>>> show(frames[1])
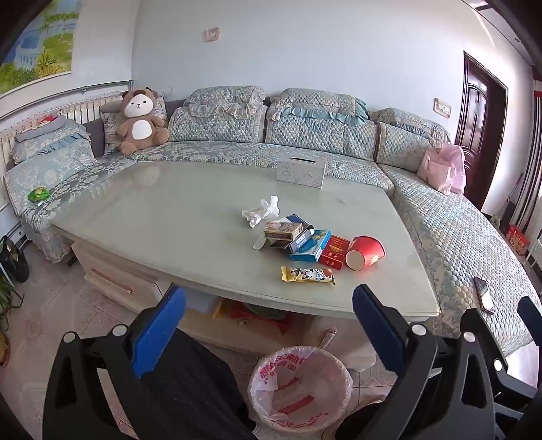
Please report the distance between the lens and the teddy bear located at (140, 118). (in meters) The camera depth at the teddy bear located at (140, 118) is 1.483 m.
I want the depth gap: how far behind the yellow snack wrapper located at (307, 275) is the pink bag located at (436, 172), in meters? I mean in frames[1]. Compared with the yellow snack wrapper located at (307, 275), the pink bag located at (436, 172) is farther from the lens by 0.765 m.
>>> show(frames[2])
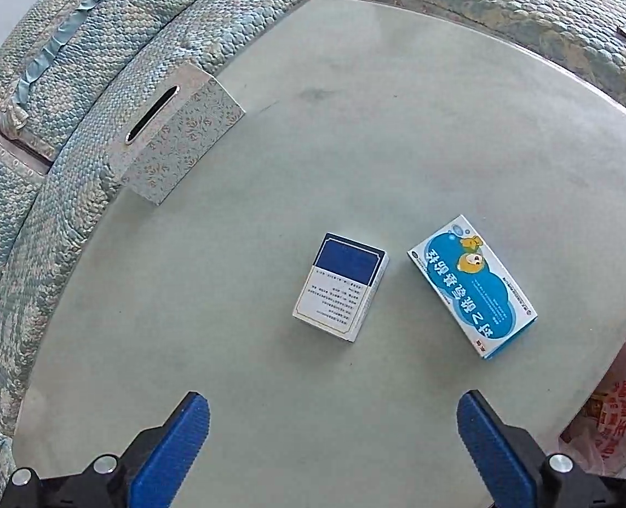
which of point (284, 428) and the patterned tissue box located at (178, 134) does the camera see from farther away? Out of point (284, 428) and the patterned tissue box located at (178, 134), the one further from the camera is the patterned tissue box located at (178, 134).
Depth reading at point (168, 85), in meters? From the lens, point (168, 85) is about 0.430 m away.
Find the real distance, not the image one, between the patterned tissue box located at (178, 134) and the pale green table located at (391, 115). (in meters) Measured point to point, the patterned tissue box located at (178, 134) and the pale green table located at (391, 115) are 0.274 m apart.
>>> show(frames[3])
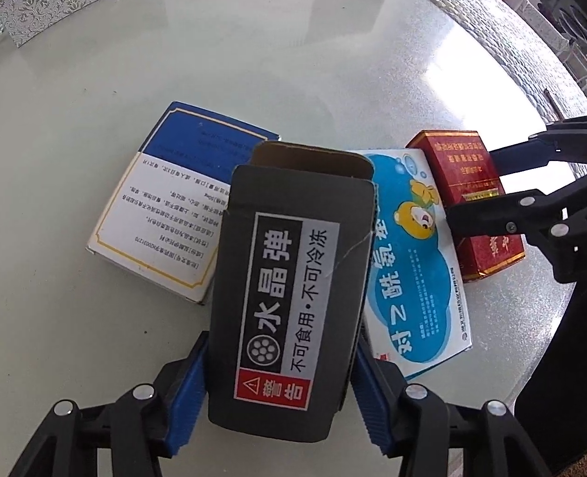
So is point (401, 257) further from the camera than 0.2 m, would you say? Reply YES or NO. NO
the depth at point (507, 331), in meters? The camera sees point (507, 331) at a depth of 0.152 m.
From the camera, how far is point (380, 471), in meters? Relative to the camera, point (380, 471) sits at a depth of 0.116 m.
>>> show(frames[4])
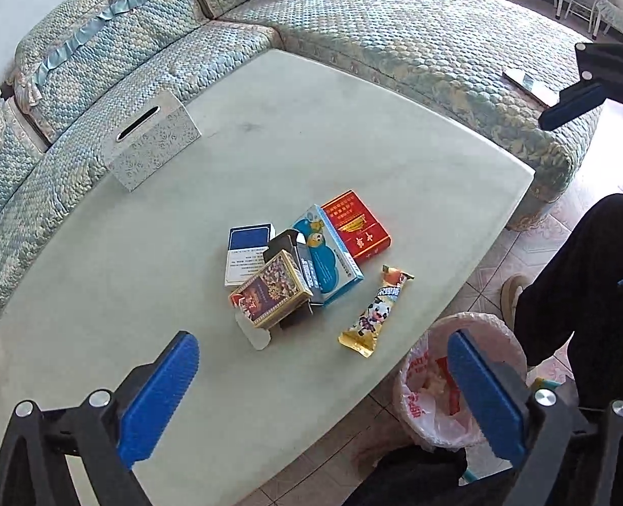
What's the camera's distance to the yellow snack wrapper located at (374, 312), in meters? The yellow snack wrapper located at (374, 312) appears at a camera distance of 0.326 m.
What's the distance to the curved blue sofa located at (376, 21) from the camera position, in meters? The range from the camera to the curved blue sofa located at (376, 21) is 0.779 m.
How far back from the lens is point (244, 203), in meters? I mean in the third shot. In camera coordinates, point (244, 203) has a depth of 0.095 m.
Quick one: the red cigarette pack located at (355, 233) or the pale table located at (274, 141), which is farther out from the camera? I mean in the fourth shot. Given the pale table located at (274, 141) and the red cigarette pack located at (355, 233), the farther one from the lens is the pale table.
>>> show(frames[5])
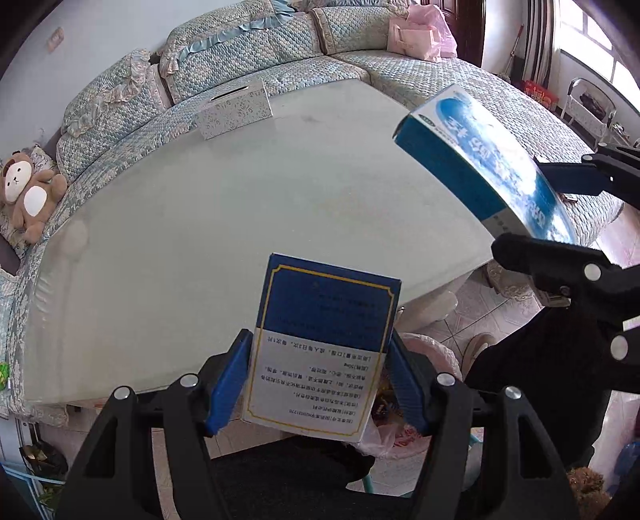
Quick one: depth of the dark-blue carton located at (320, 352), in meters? Seen from the camera, the dark-blue carton located at (320, 352) lies at a depth of 0.104 m.
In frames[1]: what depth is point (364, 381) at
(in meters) Point (364, 381) lies at roughly 0.555 m from the camera.
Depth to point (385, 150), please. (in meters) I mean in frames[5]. Point (385, 150) is at a depth of 0.398 m.
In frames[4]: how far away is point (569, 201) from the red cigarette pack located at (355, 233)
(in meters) The 3D distance between the red cigarette pack located at (355, 233) and point (569, 201) comes to 0.974 m.
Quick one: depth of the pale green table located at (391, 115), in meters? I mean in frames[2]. The image puts the pale green table located at (391, 115) at a depth of 0.363 m.
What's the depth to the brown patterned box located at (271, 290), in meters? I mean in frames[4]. The brown patterned box located at (271, 290) lies at roughly 0.325 m from the camera.
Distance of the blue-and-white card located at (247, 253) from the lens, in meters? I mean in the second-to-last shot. The blue-and-white card located at (247, 253) lies at roughly 0.401 m from the camera.
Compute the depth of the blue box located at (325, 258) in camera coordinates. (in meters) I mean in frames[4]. The image puts the blue box located at (325, 258) at a depth of 0.359 m.
